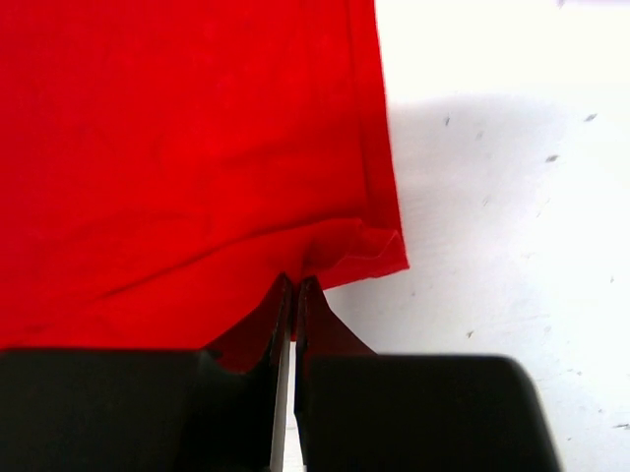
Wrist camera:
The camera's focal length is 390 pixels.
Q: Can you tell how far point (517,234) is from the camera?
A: Roughly 0.189 m.
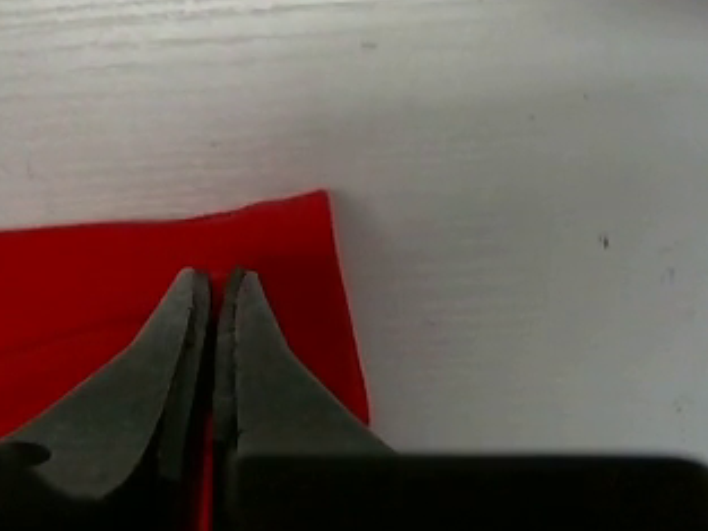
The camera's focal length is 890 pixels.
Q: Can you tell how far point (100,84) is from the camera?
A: Roughly 0.191 m.
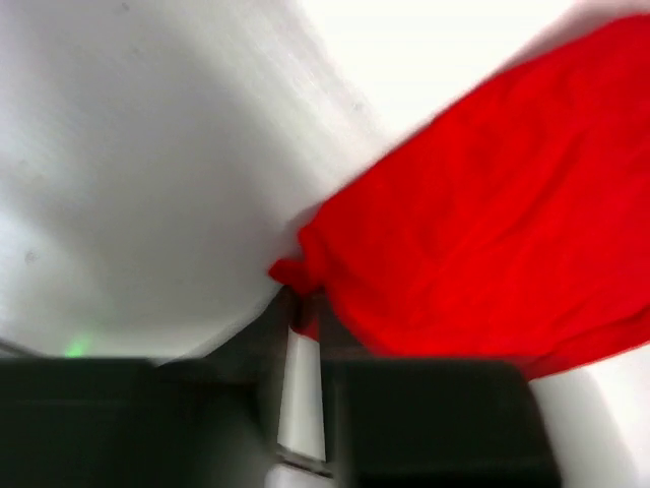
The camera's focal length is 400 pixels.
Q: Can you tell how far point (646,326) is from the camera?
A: Roughly 0.179 m.
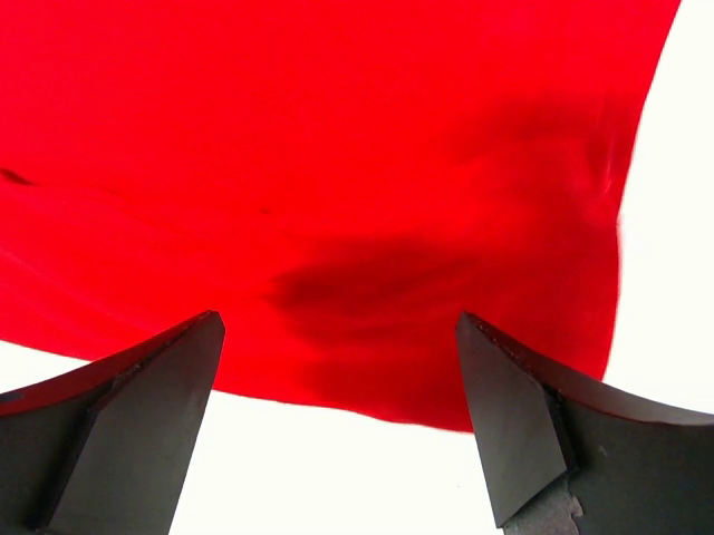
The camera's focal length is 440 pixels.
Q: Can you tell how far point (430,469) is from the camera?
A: Roughly 0.215 m.
